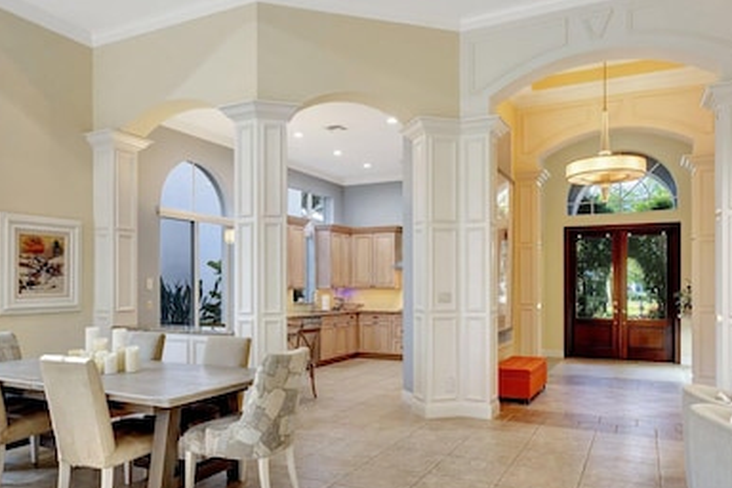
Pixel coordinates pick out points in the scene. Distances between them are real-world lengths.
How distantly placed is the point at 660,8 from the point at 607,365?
6.06 metres

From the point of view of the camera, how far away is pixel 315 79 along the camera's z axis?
5396mm

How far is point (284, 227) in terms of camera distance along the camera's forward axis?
5.25 meters

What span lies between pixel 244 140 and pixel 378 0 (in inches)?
71.1

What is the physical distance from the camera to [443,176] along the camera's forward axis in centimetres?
561

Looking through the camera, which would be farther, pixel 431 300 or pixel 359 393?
pixel 359 393

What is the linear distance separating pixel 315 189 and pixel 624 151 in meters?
5.43

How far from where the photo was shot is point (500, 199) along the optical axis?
24.0ft

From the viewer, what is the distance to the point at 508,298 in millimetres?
7749

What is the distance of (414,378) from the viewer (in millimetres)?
5696

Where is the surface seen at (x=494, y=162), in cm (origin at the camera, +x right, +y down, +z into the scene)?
(127, -78, 569)

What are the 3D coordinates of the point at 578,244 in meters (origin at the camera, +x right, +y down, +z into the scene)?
(3.84, 0.05, 10.36)

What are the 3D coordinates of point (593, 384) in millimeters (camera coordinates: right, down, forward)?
(3032, 1886, 7507)

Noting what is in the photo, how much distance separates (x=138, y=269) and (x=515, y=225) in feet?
17.9

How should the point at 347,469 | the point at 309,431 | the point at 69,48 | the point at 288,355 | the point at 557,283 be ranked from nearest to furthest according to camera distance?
the point at 288,355 < the point at 347,469 < the point at 309,431 < the point at 69,48 < the point at 557,283

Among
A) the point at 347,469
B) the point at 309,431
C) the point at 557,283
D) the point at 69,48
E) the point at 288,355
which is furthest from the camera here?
the point at 557,283

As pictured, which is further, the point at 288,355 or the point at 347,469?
the point at 347,469

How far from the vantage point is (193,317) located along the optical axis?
26.2ft

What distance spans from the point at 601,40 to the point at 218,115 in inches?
177

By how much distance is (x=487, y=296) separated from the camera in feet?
18.1

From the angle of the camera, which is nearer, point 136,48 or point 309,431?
point 309,431

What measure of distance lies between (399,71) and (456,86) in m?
0.59

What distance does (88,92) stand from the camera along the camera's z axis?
20.0ft
